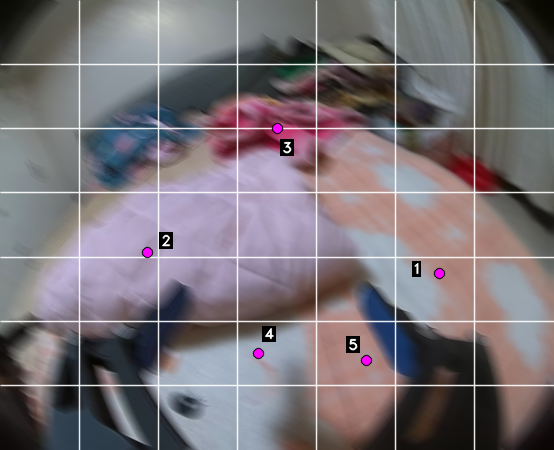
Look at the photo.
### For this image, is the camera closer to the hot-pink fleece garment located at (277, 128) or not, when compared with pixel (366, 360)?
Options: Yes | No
No

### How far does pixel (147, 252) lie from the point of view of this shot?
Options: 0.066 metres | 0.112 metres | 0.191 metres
0.191 metres

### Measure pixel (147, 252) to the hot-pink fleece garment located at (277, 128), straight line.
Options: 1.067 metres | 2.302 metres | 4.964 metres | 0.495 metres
0.495 metres

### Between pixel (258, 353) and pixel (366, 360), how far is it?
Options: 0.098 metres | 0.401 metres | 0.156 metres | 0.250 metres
0.098 metres

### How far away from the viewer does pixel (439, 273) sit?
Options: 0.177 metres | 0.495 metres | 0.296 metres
0.177 metres

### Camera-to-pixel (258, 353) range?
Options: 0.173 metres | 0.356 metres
0.173 metres

